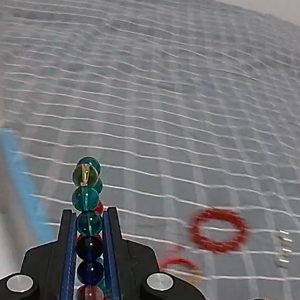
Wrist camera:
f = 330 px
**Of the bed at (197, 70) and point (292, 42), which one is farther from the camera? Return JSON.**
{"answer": "point (292, 42)"}

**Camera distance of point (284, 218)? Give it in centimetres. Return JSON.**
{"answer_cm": 43}

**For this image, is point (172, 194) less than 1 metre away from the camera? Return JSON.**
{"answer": true}

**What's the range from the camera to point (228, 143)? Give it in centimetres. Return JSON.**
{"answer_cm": 56}

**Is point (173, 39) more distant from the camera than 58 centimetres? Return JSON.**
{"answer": true}

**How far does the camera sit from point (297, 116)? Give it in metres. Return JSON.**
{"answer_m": 0.74}

